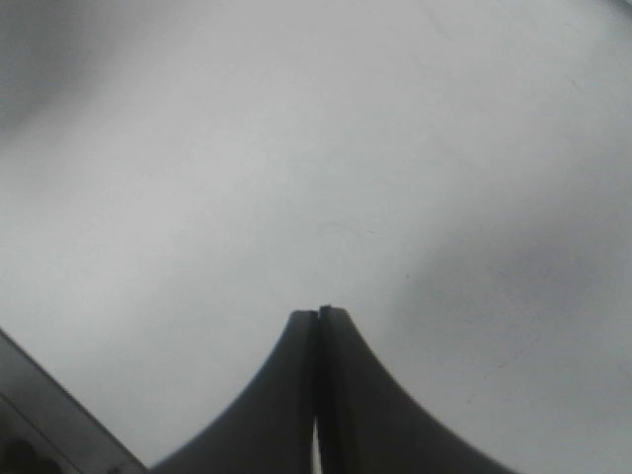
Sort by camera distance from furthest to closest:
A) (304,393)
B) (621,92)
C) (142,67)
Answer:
(142,67) > (621,92) > (304,393)

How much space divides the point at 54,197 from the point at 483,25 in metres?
0.228

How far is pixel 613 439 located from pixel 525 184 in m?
0.124

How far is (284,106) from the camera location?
0.785 feet

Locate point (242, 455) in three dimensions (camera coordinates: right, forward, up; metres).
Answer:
(-0.009, 0.063, -0.030)

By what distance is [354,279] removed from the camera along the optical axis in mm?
239

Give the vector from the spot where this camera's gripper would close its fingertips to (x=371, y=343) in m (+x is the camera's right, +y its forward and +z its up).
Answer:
(0.027, 0.119, -0.029)

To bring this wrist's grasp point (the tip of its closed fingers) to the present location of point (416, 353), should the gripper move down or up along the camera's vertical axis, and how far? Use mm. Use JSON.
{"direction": "down", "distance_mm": 33}

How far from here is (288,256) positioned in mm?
242

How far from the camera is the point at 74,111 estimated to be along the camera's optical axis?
0.255 m

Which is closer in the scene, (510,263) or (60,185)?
(510,263)

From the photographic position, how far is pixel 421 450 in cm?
6.4

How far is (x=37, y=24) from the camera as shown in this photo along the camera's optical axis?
0.256 metres

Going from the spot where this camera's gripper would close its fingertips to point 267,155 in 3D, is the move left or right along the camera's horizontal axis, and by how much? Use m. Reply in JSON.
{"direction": "left", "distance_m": 0.024}

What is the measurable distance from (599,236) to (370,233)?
102 mm

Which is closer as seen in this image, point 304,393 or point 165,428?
point 304,393

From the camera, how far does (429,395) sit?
237 mm

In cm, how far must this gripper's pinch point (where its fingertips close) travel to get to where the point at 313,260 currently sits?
12.1

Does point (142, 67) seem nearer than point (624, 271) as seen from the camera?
No

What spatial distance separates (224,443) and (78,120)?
233 mm

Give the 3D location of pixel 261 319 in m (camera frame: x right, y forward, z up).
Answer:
(-0.027, 0.245, -0.050)

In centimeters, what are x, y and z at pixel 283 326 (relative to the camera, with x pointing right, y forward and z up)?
(-1.6, 24.4, -5.4)

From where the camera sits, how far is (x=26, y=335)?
264 mm

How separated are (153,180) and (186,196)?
0.019 m

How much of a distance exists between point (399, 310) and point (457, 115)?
3.78 inches

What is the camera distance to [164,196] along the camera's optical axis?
24.9 centimetres

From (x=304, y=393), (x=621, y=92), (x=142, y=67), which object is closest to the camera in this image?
(x=304, y=393)
